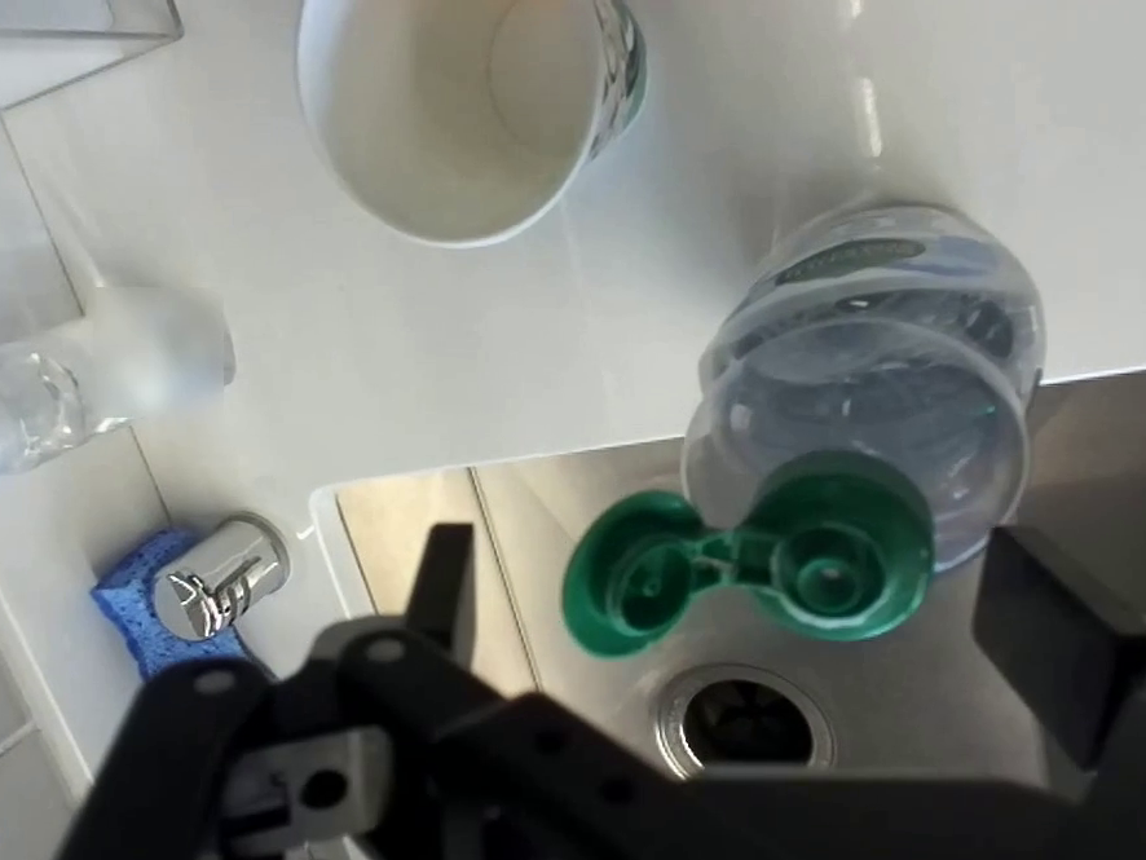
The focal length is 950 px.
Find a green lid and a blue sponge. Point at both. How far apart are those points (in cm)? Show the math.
Green lid: pixel (829, 551), depth ≈ 14.6 cm
Blue sponge: pixel (122, 592), depth ≈ 44.2 cm
Offset in the image plane ≈ 24.5 cm
Depth offset = 44.2 − 14.6 = 29.6 cm
Distance = √(offset in the image plane² + depth offset²) = √(24.5² + 29.6²) = 38.4 cm
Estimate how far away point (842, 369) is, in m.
0.180
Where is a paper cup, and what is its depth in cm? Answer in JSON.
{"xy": [467, 95], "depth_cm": 34.0}
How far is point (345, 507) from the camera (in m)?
0.497
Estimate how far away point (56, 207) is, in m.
0.452
